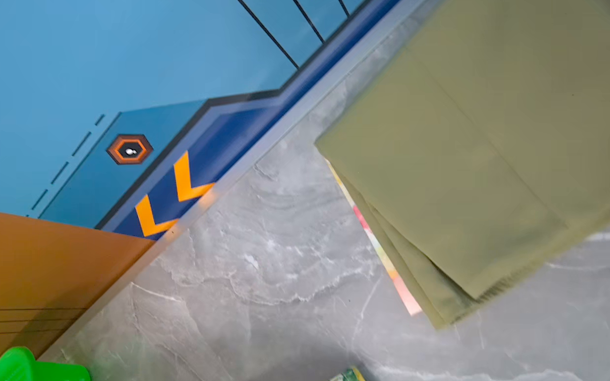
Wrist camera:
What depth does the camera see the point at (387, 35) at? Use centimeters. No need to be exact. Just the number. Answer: 37
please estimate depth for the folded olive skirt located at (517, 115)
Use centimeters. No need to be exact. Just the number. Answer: 24
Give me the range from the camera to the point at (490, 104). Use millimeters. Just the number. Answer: 255
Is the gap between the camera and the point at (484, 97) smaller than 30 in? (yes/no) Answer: Yes
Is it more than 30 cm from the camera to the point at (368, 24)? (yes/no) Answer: Yes
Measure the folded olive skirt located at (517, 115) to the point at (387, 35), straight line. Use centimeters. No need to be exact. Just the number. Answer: 18
